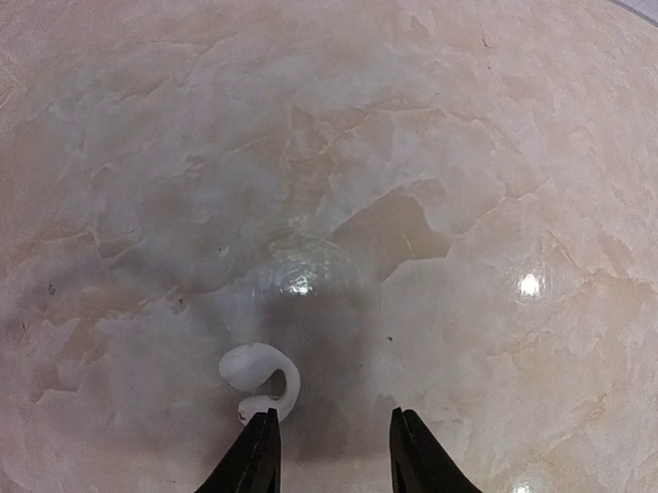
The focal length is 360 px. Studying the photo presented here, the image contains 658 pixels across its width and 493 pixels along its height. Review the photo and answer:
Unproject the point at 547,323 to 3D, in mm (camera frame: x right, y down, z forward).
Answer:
(87, 30, 125)

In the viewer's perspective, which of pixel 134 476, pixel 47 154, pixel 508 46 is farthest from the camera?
pixel 508 46

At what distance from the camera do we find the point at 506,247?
130 mm

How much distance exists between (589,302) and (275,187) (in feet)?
0.456

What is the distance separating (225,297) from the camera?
120 mm

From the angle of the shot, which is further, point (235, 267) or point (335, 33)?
point (335, 33)

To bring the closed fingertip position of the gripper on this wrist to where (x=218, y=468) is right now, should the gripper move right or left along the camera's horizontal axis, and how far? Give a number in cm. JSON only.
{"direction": "left", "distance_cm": 2.5}

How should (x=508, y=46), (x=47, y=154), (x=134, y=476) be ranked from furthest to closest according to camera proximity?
(x=508, y=46) → (x=47, y=154) → (x=134, y=476)

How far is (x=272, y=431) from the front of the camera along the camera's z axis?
0.092 m

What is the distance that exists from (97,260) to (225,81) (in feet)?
0.289

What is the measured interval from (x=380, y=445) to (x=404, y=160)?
0.342ft

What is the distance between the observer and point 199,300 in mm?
119

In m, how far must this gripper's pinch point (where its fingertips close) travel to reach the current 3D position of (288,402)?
0.024

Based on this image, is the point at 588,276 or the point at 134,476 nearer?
the point at 134,476

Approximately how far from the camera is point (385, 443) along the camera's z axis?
0.113 meters

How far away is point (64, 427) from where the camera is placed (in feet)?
0.344

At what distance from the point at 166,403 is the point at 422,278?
0.332 ft

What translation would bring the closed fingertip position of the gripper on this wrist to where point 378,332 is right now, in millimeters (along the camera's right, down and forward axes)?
(15, -22, 27)

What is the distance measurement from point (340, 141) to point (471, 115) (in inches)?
2.31

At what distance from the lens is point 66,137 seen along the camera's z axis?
0.127 metres

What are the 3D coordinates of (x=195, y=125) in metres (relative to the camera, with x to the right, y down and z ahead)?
(-0.053, -0.048, 0.131)

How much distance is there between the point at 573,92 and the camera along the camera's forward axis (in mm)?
149

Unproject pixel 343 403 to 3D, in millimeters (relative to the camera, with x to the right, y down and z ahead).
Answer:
(5, 53, 115)

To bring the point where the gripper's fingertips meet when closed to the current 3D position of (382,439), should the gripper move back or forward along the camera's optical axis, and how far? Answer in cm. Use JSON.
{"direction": "forward", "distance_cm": 1.9}

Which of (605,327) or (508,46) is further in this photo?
(508,46)

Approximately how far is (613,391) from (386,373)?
0.368 ft

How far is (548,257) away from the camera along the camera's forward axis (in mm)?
130
